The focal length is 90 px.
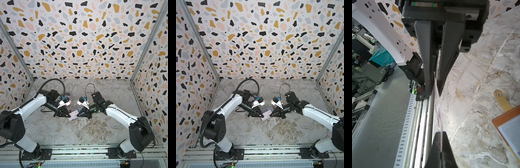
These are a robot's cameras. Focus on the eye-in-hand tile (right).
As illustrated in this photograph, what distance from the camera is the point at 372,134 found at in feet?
1.59

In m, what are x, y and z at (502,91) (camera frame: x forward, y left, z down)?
(0.263, -0.195, 0.020)

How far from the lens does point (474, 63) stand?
37.4cm

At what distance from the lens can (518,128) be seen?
0.652 ft

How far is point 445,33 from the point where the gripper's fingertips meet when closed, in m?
0.10

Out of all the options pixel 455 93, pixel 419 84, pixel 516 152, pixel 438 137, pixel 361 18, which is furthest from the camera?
pixel 419 84

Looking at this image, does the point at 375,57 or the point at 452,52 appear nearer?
the point at 452,52

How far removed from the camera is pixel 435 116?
341 millimetres

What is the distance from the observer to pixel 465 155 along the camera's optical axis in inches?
9.20

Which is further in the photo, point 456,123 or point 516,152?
point 456,123

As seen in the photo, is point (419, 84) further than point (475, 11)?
Yes

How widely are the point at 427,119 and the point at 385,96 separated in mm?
399

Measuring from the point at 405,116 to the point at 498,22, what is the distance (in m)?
0.59

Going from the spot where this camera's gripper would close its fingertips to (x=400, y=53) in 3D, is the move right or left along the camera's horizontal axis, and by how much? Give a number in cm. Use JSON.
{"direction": "left", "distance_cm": 12.6}

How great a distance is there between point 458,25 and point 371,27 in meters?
0.28

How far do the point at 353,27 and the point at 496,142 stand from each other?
1044 mm

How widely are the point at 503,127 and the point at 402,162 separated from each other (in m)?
0.32

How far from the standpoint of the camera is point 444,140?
0.258 ft

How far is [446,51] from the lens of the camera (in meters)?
0.10

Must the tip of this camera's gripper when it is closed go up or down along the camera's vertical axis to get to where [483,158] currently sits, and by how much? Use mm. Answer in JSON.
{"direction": "down", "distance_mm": 111}

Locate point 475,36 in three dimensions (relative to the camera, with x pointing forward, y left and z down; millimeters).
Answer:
(127, -55, -62)

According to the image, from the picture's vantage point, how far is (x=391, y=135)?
16.08 inches

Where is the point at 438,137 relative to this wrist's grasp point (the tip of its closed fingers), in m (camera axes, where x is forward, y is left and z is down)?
(-0.012, 0.001, -0.006)

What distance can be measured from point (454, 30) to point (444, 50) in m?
0.02

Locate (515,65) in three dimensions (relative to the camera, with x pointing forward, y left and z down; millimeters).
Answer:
(281, -252, -55)

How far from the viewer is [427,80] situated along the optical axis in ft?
0.37

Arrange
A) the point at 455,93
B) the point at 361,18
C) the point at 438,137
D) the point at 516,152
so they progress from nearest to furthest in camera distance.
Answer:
the point at 438,137
the point at 516,152
the point at 361,18
the point at 455,93
